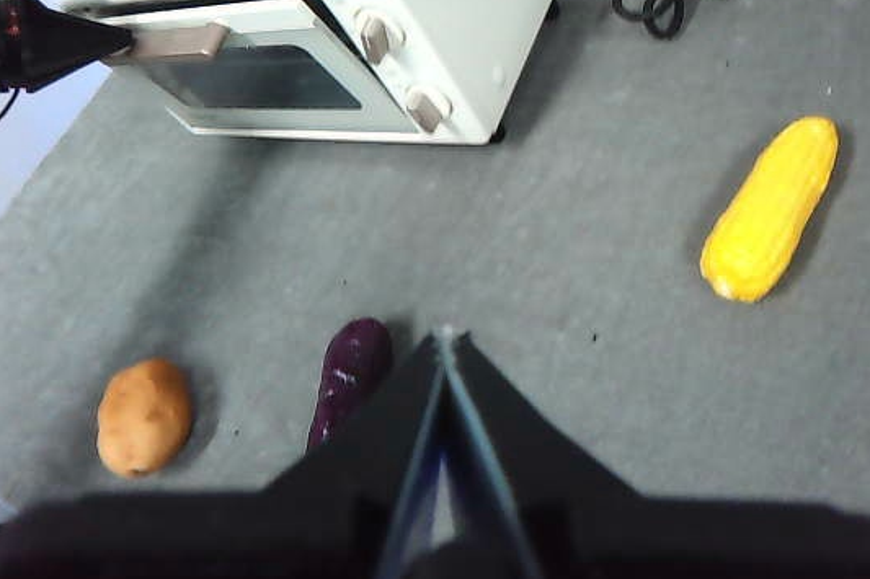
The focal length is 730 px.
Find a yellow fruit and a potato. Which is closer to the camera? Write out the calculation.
Yellow fruit: pixel (750, 250), depth ≈ 41.7 cm
Potato: pixel (147, 405), depth ≈ 53.3 cm
Depths: 41.7 < 53.3
Closer to the camera: yellow fruit
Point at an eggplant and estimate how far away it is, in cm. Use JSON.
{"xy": [358, 361], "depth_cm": 49.1}
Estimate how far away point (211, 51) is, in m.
0.524
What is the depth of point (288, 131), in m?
0.685
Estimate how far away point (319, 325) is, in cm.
57.5
